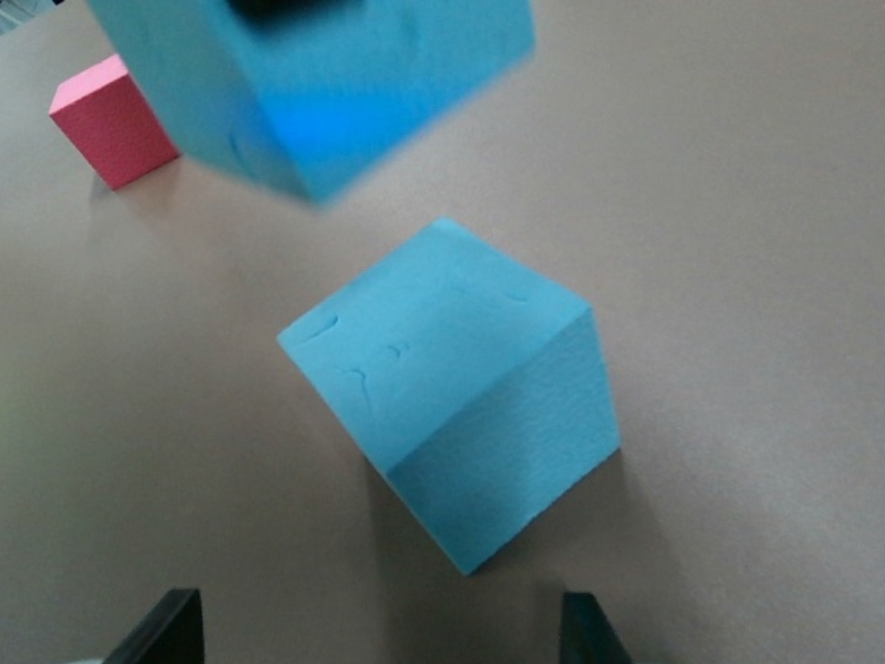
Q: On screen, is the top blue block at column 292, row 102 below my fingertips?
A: no
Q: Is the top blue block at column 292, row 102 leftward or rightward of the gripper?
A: left
